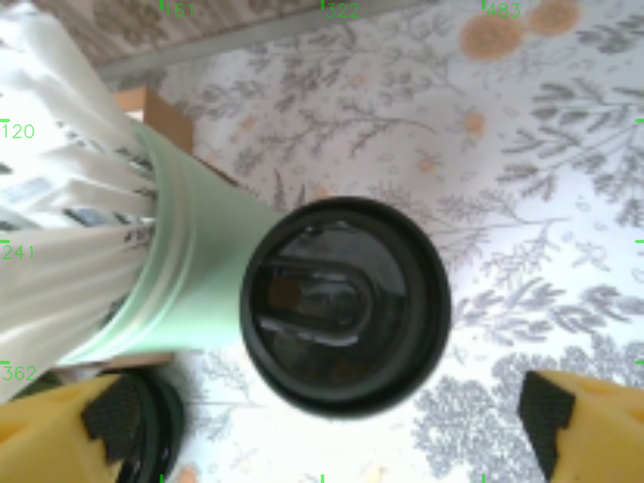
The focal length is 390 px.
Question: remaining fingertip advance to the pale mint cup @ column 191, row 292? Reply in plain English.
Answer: That'd be 6.6 cm.

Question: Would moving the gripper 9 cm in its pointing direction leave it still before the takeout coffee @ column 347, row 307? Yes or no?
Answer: No

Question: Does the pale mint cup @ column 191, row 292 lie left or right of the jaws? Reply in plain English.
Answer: Left, that's it.

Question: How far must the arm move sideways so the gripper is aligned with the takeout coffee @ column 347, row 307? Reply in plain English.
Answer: My estimate is 0.8 cm to the right.

